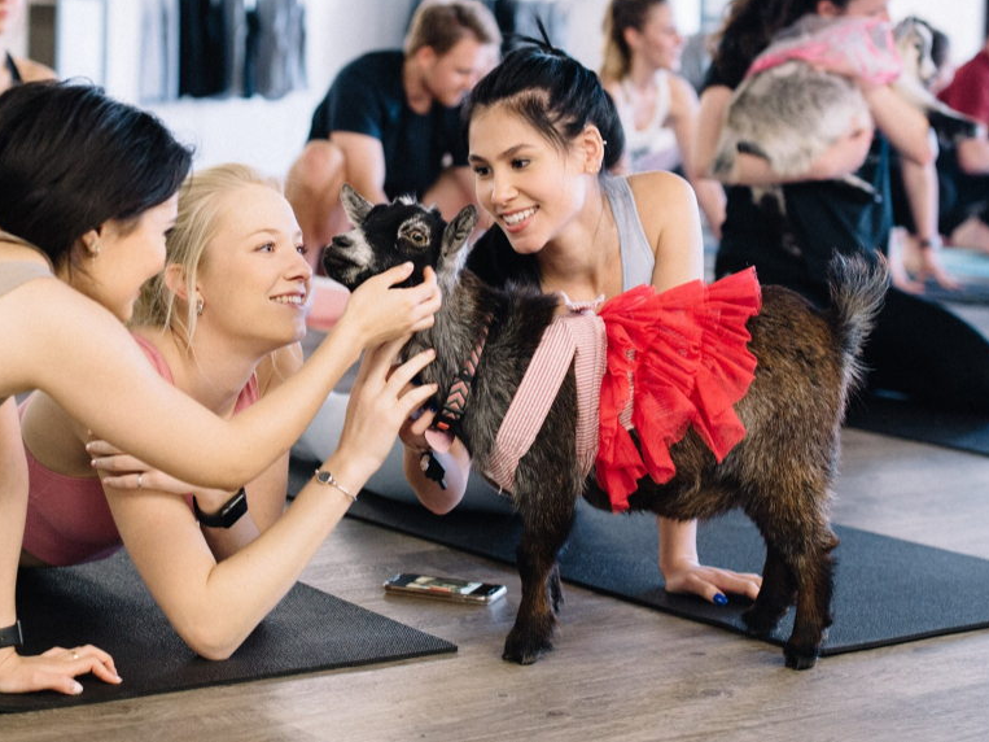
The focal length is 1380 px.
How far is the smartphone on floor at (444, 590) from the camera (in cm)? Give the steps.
Endpoints: (385, 581), (502, 596)
Real size ≈ 21.1 cm
Size in pixels = √((502 − 385)² + (596 − 581)²) = 118 px
Distance = focal length × real size ÷ size in pixels = 1380 × 21.1 ÷ 118 = 246.8 cm
